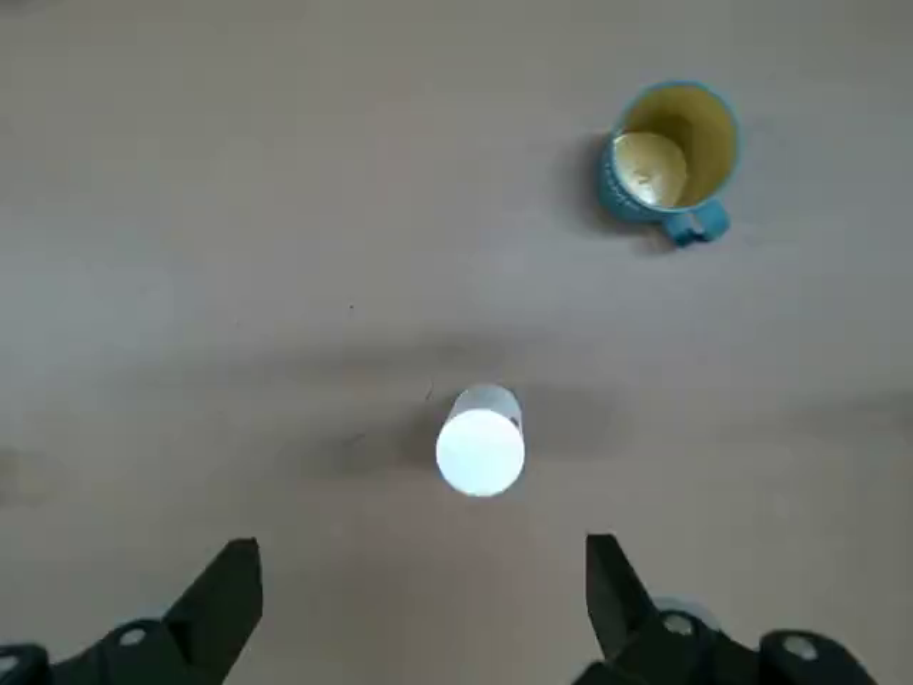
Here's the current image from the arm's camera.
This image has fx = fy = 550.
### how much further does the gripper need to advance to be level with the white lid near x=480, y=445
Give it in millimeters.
194

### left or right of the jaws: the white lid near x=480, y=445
right

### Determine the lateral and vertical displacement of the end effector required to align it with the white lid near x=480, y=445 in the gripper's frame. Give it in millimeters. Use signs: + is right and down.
22, 32

